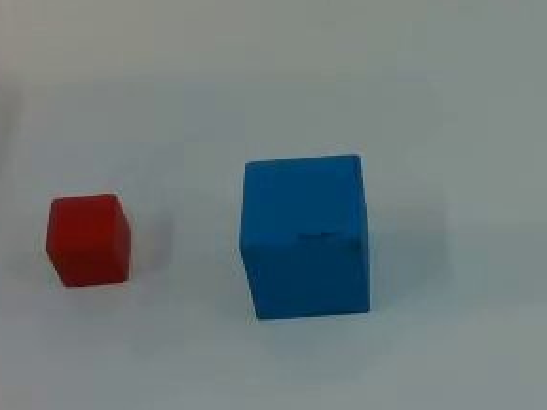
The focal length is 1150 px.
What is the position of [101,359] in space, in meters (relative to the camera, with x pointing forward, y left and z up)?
(0.500, 0.073, -0.066)

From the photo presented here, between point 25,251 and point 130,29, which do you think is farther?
point 130,29

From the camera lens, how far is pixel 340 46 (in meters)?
0.630

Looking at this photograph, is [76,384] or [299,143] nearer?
[76,384]

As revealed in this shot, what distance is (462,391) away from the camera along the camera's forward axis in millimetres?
461

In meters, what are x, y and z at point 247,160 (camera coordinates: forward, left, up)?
(0.576, 0.012, 0.022)

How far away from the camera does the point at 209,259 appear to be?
0.533 metres

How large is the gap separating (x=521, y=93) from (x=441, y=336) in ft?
0.529

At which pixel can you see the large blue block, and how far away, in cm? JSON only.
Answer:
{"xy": [304, 236], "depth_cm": 46.6}

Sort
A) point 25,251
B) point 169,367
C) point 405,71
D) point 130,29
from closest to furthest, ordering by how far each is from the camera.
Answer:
1. point 169,367
2. point 25,251
3. point 405,71
4. point 130,29

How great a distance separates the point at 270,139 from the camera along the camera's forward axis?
0.585m

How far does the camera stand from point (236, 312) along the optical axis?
20.00 inches

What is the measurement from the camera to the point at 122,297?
524mm

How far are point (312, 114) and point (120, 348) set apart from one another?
0.540 feet

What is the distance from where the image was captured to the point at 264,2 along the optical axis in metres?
0.666

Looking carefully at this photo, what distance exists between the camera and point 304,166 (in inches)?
19.47

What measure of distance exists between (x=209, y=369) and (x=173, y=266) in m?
0.063

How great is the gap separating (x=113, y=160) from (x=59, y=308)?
0.312 ft
